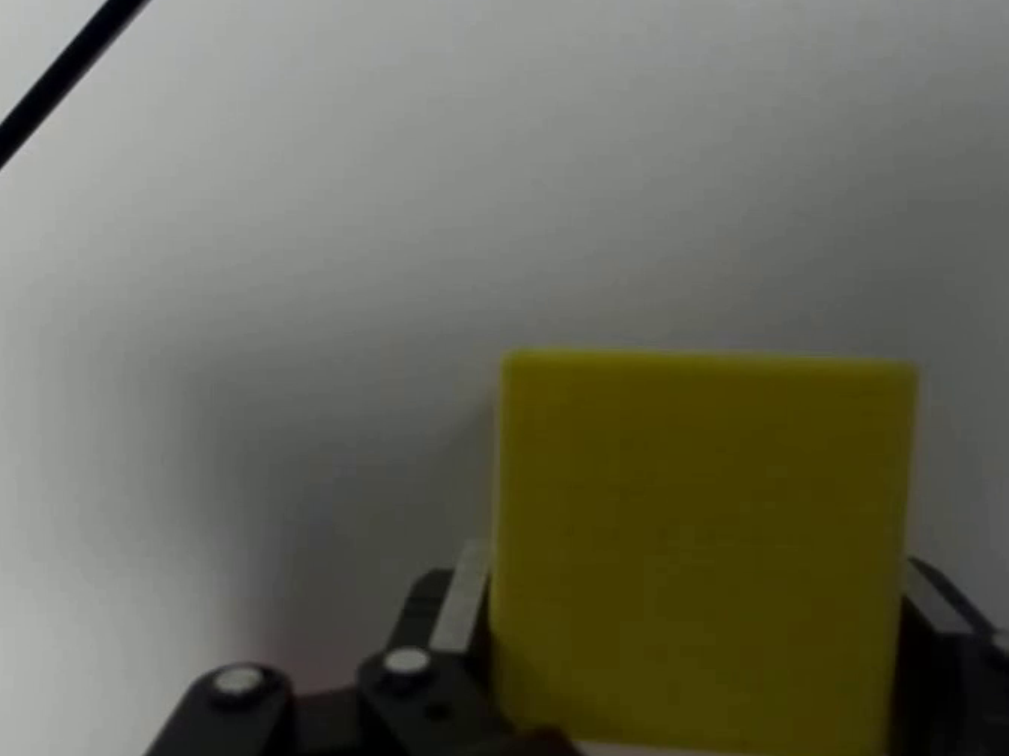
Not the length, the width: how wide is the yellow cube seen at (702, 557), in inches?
2.1 inches
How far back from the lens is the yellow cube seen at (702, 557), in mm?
136 millimetres
